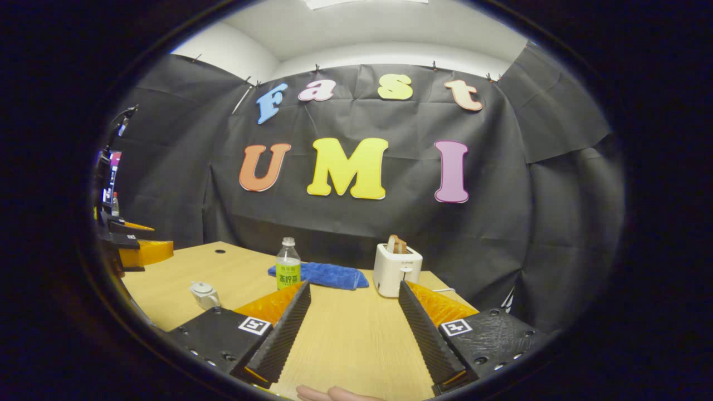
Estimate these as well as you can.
Query: Tell me the distance from the viewpoint to the point at 450,81.
Result: roughly 0.700 m
Query: How much distance separates the camera from the point at 445,136?
Result: roughly 0.697 m
Query: From where this photo was taken, how far away is the point at 301,96?
Result: roughly 0.912 m
Query: Judge whether the point at 257,199 lies more than 0.4 m away from the camera. Write 1 for yes and 0 for no.
Result: 1
Query: What's the distance from my viewpoint to the point at 273,132?
Result: roughly 0.907 m
Query: Give me the depth of the point at 268,177.
Result: roughly 0.861 m
Query: Any idea how far the point at 304,126 is from the point at 450,81?
Result: roughly 0.928 m
Query: For this image, determine the depth of the point at 304,126.
Result: roughly 0.874 m
